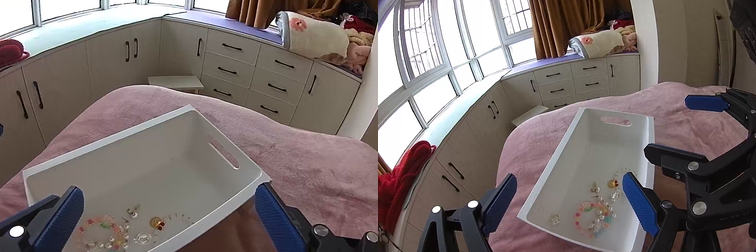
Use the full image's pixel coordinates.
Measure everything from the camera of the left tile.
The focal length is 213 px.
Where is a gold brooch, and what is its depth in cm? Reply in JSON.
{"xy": [158, 222], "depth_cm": 30.2}
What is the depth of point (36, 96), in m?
0.757
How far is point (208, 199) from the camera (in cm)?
33.4
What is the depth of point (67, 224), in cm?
8.6
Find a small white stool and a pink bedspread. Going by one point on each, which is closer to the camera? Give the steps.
Small white stool: pixel (175, 82), depth ~ 142.6 cm
Pink bedspread: pixel (324, 188), depth ~ 32.0 cm
Depths: 32.0 < 142.6
Answer: pink bedspread
